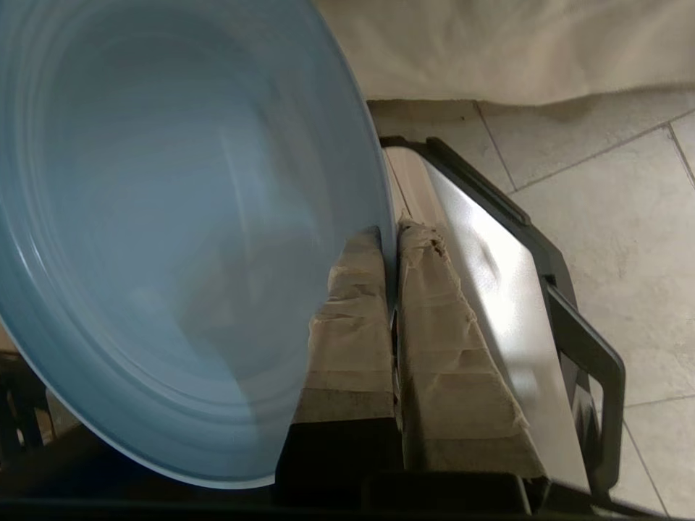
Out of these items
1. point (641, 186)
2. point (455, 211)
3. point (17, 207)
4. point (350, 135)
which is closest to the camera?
point (350, 135)

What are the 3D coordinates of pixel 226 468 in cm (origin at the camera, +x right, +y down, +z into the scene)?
(-4.9, 8.4, 18.7)

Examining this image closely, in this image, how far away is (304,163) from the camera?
0.575ft

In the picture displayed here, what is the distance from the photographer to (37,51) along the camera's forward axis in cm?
17.7

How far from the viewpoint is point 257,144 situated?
18.6cm

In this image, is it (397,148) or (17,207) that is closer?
(17,207)

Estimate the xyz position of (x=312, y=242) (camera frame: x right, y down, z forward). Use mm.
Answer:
(-14, -7, 185)

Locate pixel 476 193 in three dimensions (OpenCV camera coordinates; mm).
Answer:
(124, -64, 445)

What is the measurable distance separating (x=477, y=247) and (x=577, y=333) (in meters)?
0.128

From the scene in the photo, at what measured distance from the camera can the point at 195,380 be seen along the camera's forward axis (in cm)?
21.4

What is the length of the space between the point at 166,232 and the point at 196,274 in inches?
0.91

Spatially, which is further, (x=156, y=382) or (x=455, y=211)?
(x=455, y=211)

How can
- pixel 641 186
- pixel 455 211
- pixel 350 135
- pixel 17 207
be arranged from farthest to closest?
pixel 641 186 > pixel 455 211 > pixel 17 207 > pixel 350 135

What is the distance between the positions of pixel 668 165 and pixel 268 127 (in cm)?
58.9

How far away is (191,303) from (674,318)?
65.6cm

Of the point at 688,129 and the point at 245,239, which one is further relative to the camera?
the point at 688,129

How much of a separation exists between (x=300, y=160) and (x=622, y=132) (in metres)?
0.569

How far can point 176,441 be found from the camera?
19.9 cm

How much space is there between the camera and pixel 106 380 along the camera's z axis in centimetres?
20.9

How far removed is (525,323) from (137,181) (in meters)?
0.372

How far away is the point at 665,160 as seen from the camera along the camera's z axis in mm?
574

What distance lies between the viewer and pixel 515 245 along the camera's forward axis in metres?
0.442

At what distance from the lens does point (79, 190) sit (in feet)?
0.676
